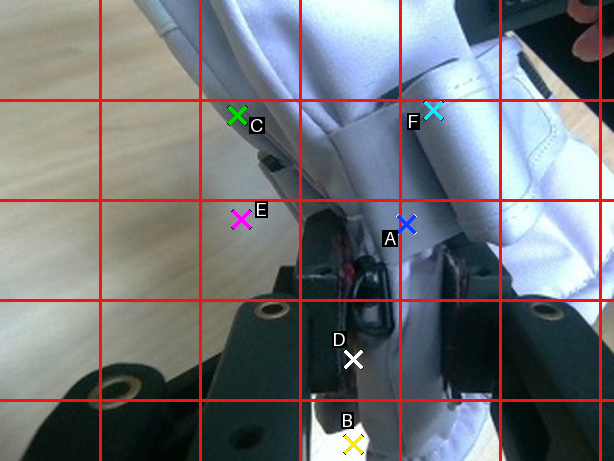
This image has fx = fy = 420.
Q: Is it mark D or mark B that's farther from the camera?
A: That would be mark B.
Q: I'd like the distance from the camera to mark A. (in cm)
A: Approximately 8.2 centimetres.
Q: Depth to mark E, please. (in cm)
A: Close to 24.8 centimetres.
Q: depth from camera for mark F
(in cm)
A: Maybe 7.1 centimetres.
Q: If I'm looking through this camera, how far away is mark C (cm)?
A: The camera is 9.6 centimetres from mark C.
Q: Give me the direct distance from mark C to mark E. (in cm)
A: Straight line: 15.5 centimetres.
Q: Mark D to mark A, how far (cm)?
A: Looks like 3.2 centimetres.
